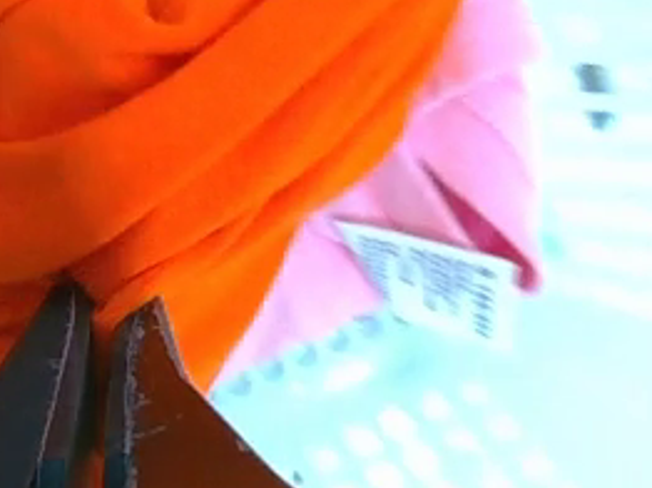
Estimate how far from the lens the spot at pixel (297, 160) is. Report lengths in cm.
13.8 centimetres
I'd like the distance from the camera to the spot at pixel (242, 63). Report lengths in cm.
12.9 centimetres
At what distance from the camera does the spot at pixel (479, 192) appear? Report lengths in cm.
21.0 centimetres
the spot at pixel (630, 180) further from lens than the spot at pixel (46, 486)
yes
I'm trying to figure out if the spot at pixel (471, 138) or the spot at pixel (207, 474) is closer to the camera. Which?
the spot at pixel (207, 474)
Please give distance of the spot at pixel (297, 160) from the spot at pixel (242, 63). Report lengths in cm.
1.7 centimetres
